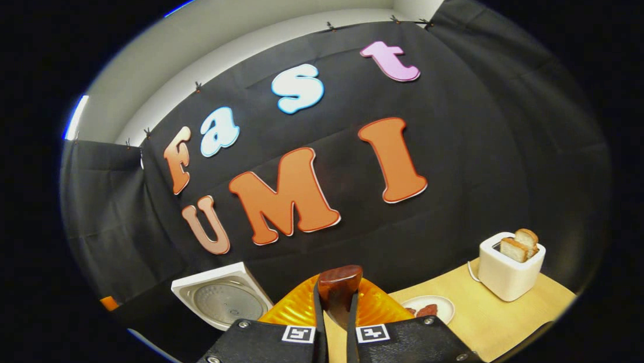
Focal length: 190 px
Q1. how much further back is pixel 241,230 compared to pixel 441,208
(Unit: cm) Round it. Spell it out.
A1. fourteen centimetres

Q2. Could you check which is nearer to the camera, pixel 267,291 or pixel 438,202?
A2. pixel 438,202

Q3. Now find how far pixel 441,208 is from pixel 272,114. (Unit: cm) Round it. Spell it out.
A3. seventy-two centimetres

